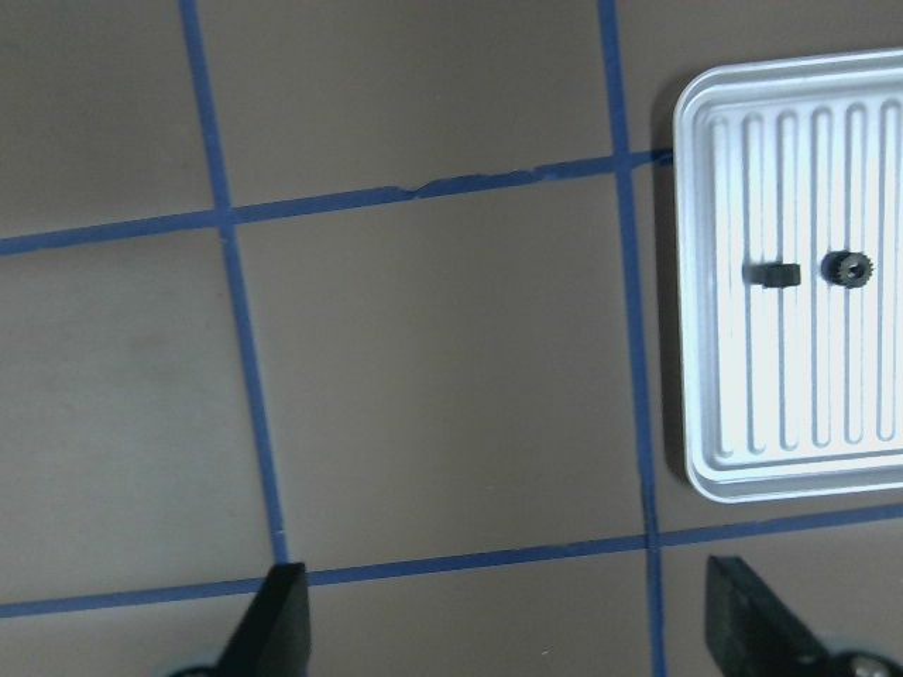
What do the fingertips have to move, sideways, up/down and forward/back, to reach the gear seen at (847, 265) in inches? I'd say 8.6 inches to the right, 3.0 inches up and 9.2 inches forward.
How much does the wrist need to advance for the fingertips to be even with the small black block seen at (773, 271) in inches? 9.2 inches.
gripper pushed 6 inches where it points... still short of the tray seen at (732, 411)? yep
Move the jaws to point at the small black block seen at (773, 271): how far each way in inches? 6.9 inches to the right and 2.8 inches up to line up with the small black block seen at (773, 271).
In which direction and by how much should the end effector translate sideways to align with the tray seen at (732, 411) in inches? Something like 6.3 inches to the right.
